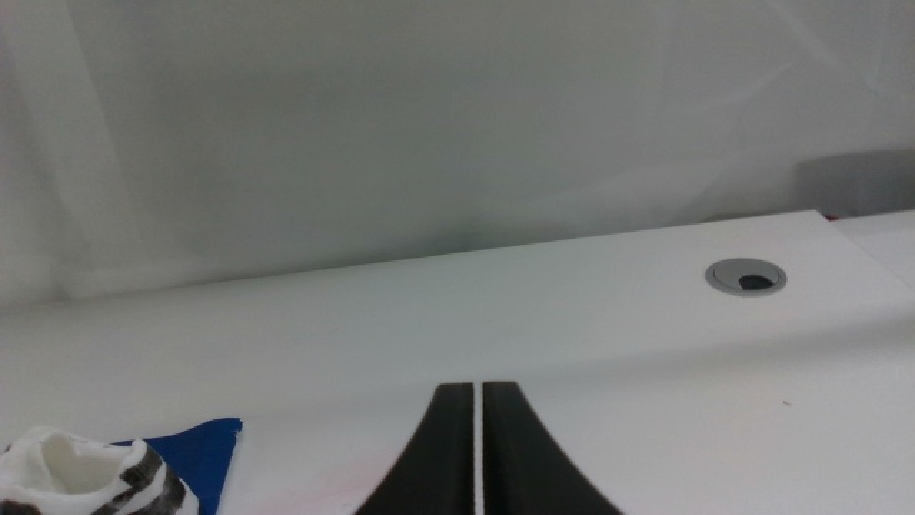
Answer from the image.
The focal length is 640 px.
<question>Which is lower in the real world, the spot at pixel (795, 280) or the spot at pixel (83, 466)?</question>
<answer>the spot at pixel (795, 280)</answer>
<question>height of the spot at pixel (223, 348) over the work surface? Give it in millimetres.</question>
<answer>0 mm</answer>
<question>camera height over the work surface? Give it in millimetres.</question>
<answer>264 mm</answer>
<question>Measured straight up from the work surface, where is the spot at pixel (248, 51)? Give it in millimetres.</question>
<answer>201 mm</answer>
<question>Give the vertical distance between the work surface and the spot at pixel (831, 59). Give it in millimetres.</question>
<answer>127 mm</answer>
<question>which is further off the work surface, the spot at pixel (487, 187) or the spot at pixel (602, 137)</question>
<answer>the spot at pixel (602, 137)</answer>
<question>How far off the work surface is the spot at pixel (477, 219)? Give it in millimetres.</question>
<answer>26 mm</answer>
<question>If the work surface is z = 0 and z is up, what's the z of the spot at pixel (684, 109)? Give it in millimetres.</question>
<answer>102 mm</answer>
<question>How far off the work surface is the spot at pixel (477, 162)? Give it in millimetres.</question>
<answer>82 mm</answer>
